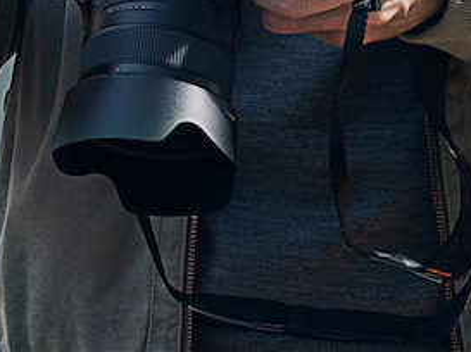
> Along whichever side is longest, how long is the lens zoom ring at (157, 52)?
About 6.9 centimeters
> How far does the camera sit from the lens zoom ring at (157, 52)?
About 98.6 centimeters
